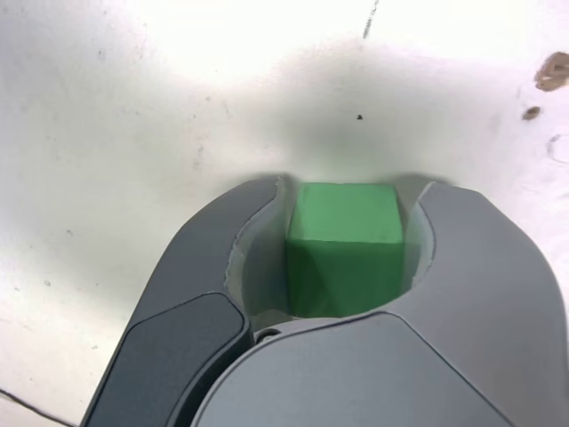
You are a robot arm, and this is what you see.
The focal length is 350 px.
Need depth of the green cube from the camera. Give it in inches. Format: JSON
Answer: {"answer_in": 4.5}
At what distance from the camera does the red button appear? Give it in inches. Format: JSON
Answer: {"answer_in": null}
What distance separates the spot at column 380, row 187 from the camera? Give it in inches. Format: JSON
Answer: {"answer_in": 5.5}
